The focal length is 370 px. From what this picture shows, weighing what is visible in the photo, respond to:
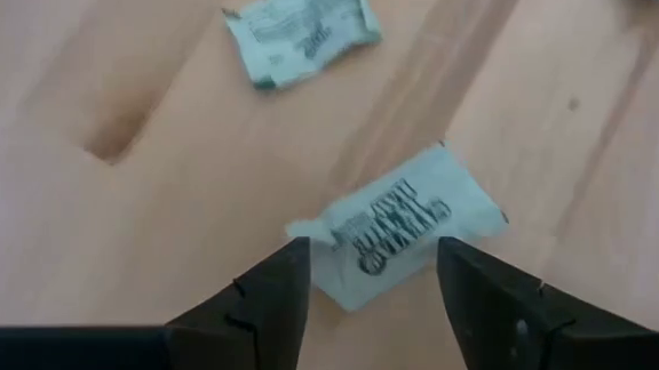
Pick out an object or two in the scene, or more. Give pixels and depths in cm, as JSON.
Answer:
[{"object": "pale green-and-white sweetener packet", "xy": [398, 228], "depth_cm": 12.0}]

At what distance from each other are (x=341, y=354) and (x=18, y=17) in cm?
18.0

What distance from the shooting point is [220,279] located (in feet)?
0.41

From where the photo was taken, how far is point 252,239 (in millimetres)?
127

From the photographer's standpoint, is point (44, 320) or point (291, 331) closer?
point (291, 331)

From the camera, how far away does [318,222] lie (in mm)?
121

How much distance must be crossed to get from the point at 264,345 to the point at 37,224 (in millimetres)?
120

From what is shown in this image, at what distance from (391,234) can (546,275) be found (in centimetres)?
5.1

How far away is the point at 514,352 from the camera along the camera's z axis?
0.07 meters

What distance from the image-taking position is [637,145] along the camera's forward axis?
4.67 inches

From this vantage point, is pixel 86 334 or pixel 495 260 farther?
pixel 495 260

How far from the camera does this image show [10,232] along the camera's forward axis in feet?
0.45

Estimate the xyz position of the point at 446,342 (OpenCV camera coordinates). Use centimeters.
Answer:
(3.7, 5.0, 11.5)

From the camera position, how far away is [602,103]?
0.400ft

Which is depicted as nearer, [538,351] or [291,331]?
[538,351]

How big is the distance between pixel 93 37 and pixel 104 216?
7.1 centimetres

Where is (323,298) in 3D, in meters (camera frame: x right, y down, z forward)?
(-0.002, 0.037, 0.121)

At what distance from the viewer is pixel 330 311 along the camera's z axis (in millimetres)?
120
